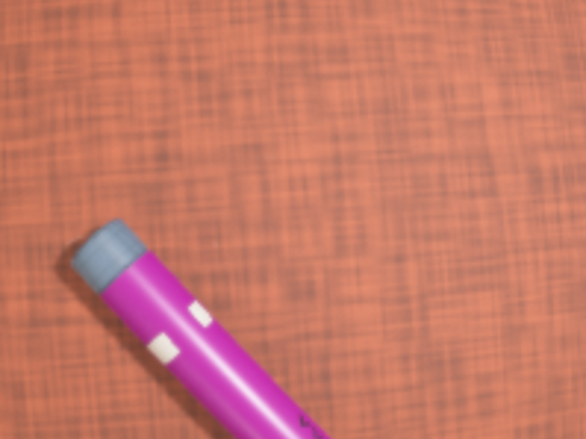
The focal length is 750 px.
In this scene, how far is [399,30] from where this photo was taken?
0.198 meters

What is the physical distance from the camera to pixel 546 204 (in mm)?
200

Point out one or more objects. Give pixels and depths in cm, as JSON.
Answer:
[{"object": "marker", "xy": [228, 381], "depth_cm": 16.7}]

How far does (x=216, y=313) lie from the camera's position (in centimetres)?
18.4

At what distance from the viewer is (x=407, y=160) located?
0.195 metres

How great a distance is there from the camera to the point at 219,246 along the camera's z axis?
0.186 metres

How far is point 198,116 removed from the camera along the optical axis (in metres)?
0.188

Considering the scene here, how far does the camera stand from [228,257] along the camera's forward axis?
0.186 metres

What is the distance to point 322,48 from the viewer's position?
194 mm
